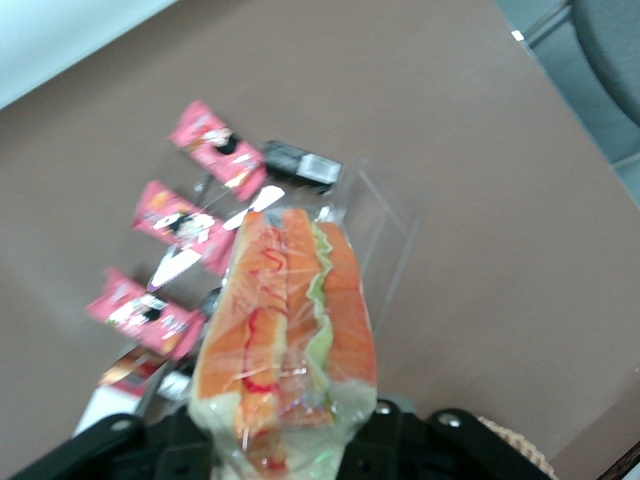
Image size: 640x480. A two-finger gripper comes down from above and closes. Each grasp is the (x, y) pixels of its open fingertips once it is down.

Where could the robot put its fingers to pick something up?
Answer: [[291, 197], [308, 149]]

